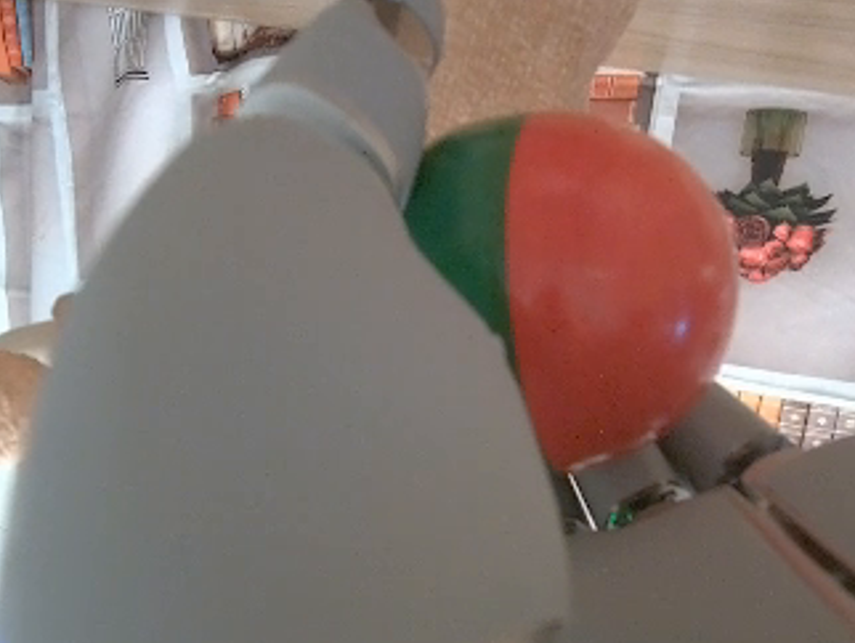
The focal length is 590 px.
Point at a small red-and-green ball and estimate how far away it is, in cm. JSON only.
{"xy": [590, 269], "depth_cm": 8.9}
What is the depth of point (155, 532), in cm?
4.4
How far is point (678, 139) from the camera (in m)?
0.454
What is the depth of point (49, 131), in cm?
69.3
